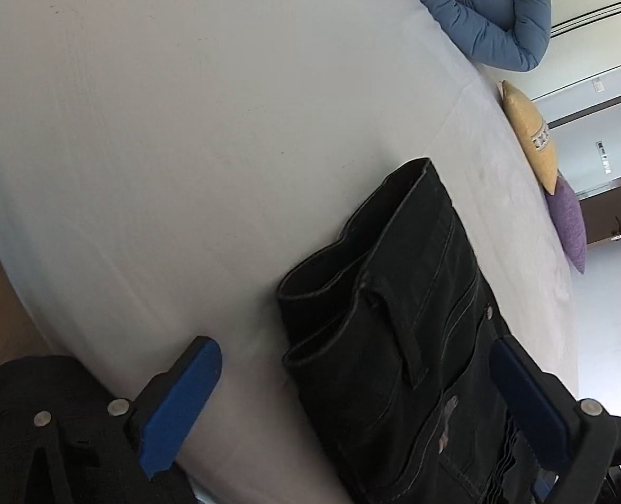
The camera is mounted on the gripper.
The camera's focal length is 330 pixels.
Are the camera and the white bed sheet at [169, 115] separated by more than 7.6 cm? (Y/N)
Y
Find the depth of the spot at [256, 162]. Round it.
Roughly 14 cm from the viewpoint.
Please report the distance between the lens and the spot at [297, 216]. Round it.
It's 15 cm away.
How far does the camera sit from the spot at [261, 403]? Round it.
Depth: 11 cm.
